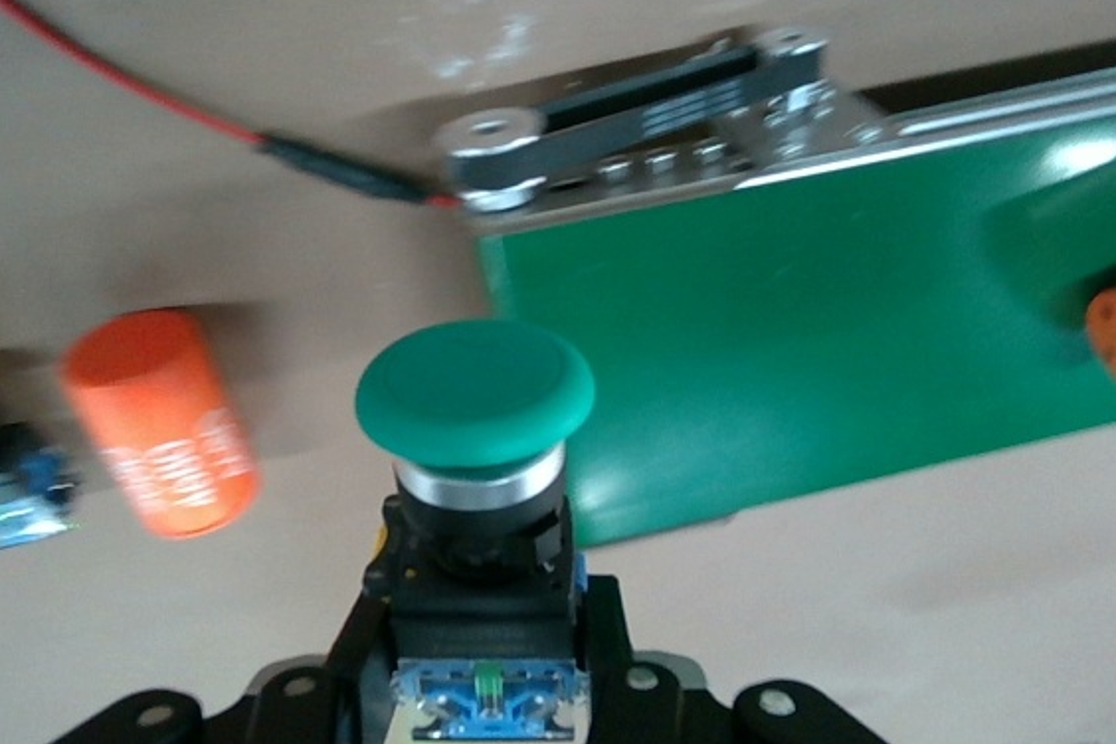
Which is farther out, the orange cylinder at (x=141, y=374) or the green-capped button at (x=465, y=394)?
The orange cylinder.

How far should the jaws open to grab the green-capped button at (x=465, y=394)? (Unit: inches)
1.5 inches.

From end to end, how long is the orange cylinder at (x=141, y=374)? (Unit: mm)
90 millimeters.

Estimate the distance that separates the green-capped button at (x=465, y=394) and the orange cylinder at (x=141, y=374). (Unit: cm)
18.7 centimeters.

